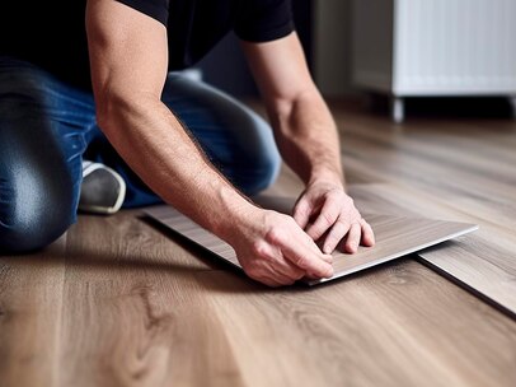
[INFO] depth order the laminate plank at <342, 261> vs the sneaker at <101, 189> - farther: the sneaker
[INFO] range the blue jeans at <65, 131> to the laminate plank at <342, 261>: 58 cm
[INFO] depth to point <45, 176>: 200 cm
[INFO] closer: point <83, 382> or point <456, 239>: point <83, 382>
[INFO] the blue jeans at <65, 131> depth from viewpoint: 212 cm
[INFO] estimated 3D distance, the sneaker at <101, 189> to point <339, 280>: 60 cm
